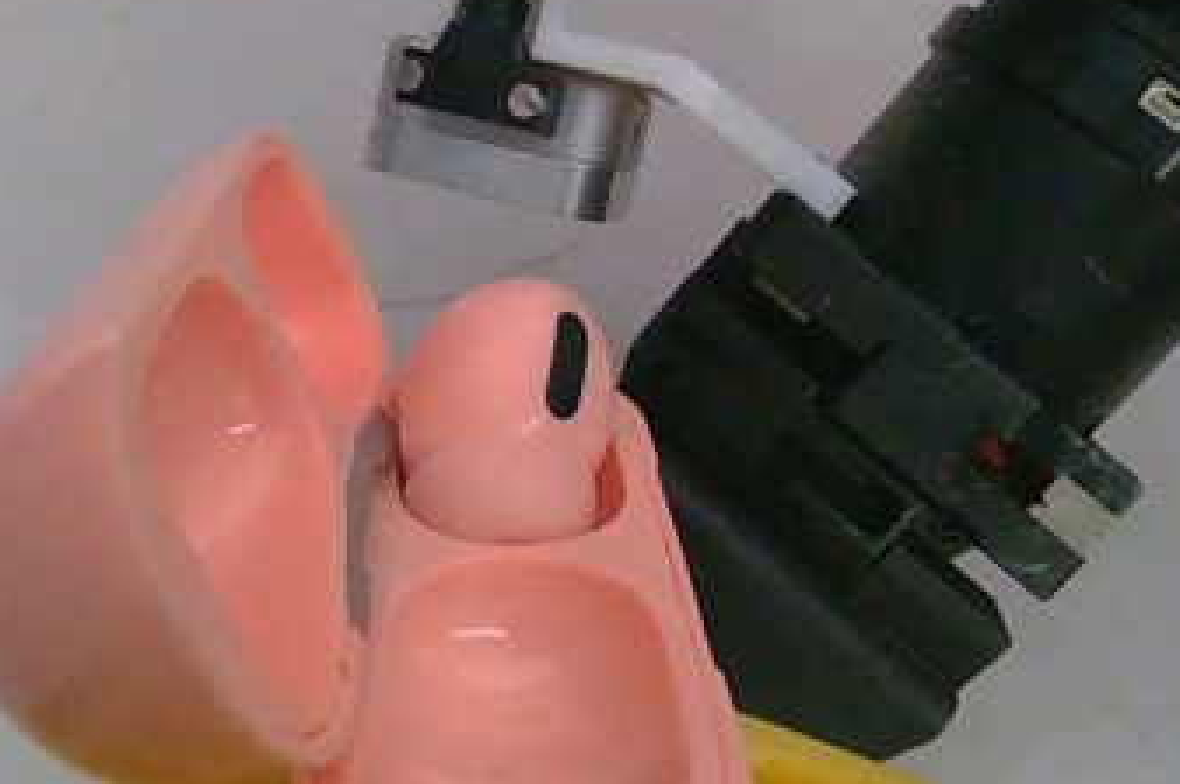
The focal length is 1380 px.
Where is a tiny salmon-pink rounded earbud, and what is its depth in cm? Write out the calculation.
Position in the image: (505, 397)
Endpoints: (393, 411), (611, 411)
Apparent size = 611 - 393 = 218 px
Actual size ≈ 1.4 cm
Distance = focal length × actual size / apparent size = 1380 × 1.4 / 218 = 8.9 cm
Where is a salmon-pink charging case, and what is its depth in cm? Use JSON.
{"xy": [512, 754], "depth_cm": 7.0}
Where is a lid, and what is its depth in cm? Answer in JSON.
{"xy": [138, 537], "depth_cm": 5.7}
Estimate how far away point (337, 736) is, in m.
0.065
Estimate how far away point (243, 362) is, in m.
0.076
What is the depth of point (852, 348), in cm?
17.6
